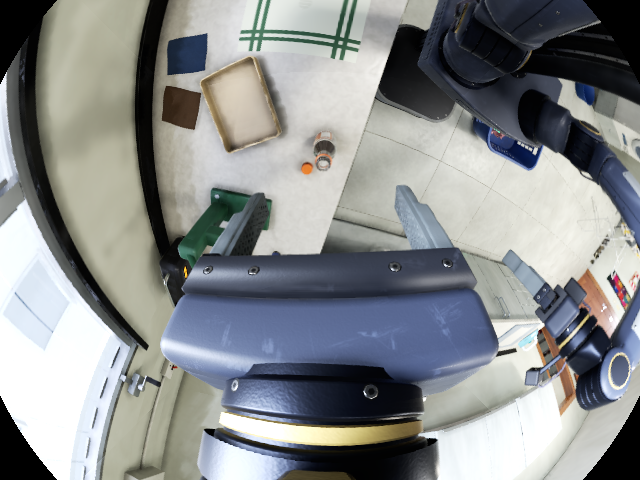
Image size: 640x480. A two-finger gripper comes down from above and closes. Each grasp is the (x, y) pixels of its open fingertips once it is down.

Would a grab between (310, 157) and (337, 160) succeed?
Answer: Yes

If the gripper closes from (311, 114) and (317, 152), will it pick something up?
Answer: No

